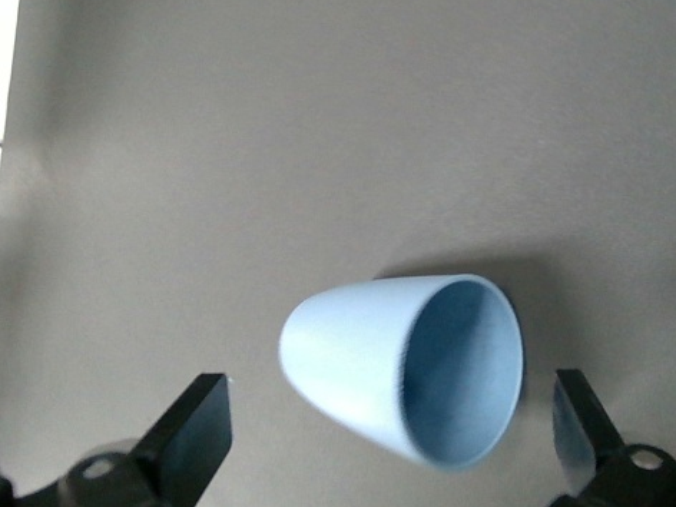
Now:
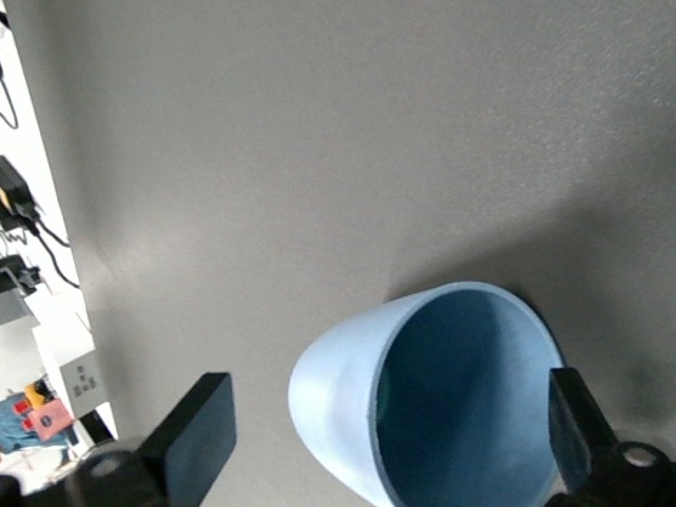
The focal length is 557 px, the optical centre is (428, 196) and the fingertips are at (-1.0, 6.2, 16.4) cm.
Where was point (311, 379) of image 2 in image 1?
[313, 334]
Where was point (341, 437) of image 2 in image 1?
[351, 388]
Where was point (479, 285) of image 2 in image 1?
[480, 279]
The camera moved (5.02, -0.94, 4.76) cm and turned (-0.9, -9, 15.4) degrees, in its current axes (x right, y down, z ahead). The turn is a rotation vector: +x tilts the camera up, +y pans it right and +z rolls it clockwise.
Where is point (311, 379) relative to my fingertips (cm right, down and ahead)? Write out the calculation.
Same point in image 1: (313, 334)
Lens distortion: small
With the camera's turn undone = (313, 334) rotated by (0.9, 9, -15.4) degrees = (440, 336)
Parallax in x = 440 - 311 = 129 px
Pixels from centre = 440 - 428 = 12 px
Depth = (focal length * move right - pixels from centre * move ahead) / parallax = (557 * 5.02 - 12 * 4.76) / 129 = (2796.14 - 57.12) / 129 = 2739.02 / 129 = 21.2 cm
Right of the camera = (x - centre x) * depth / focal length = (311 - 428) * 21.2 / 557 = -4.5 cm
Down from the camera = (y - centre y) * depth / focal length = (379 - 196) * 21.2 / 557 = 7.0 cm
Offset = (right, down, depth) - fingertips = (-4.5, 7.0, 21.2) - (-1.0, 6.2, 16.4) = (-3.5, 0.8, 4.8) cm
Between the fingers? no
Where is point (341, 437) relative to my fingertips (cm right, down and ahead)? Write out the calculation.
Same point in image 1: (351, 388)
Lens distortion: small
With the camera's turn undone = (351, 388) rotated by (0.9, 9, -15.4) degrees = (490, 380)
Parallax in x = 490 - 341 = 149 px
Pixels from centre = 490 - 428 = 62 px
Depth = (focal length * move right - pixels from centre * move ahead) / parallax = (557 * 5.02 - 62 * 4.76) / 149 = (2796.14 - 295.12) / 149 = 2501.02 / 149 = 16.8 cm
Right of the camera = (x - centre x) * depth / focal length = (341 - 428) * 16.8 / 557 = -2.6 cm
Down from the camera = (y - centre y) * depth / focal length = (437 - 196) * 16.8 / 557 = 7.3 cm
Offset = (right, down, depth) - fingertips = (-2.6, 7.3, 16.8) - (-1.0, 6.2, 16.4) = (-1.6, 1.1, 0.4) cm
Between the fingers? maybe
